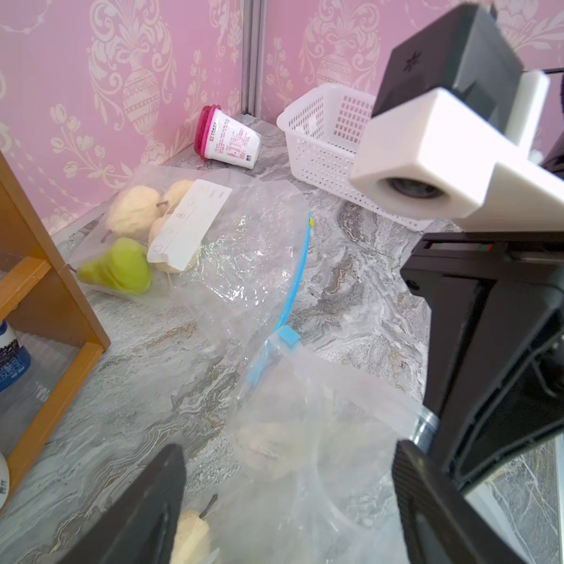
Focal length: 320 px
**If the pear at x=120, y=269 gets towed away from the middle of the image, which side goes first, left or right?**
Left

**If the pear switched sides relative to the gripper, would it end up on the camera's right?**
Yes

